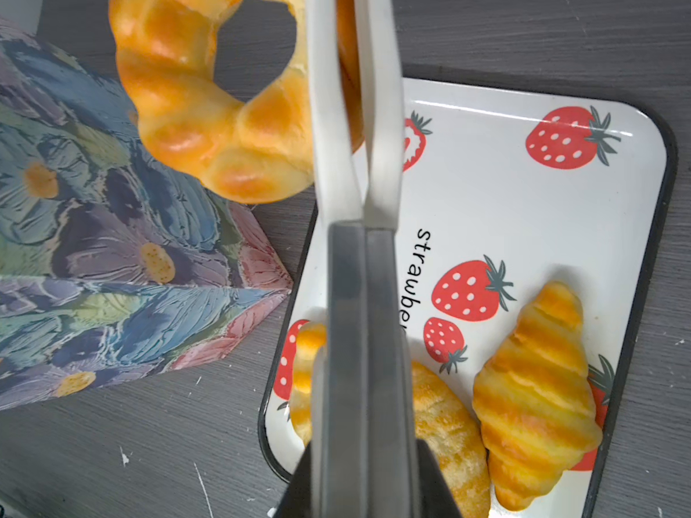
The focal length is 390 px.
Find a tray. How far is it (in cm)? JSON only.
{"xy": [561, 210], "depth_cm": 30.1}
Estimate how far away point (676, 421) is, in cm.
26.6
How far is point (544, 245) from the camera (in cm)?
30.4
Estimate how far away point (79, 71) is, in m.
0.28
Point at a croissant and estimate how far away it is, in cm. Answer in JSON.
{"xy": [445, 423], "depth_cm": 28.0}
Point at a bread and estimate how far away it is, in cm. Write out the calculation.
Position in the image: (533, 397)
Edges: (473, 406), (590, 387)
Span in pixels = √((590 − 473)² + (406 − 387)²) = 119 px
True span ≈ 7.7 cm
Depth = focal length × true span / span in pixels = 390 × 7.7 / 119 = 25.2 cm
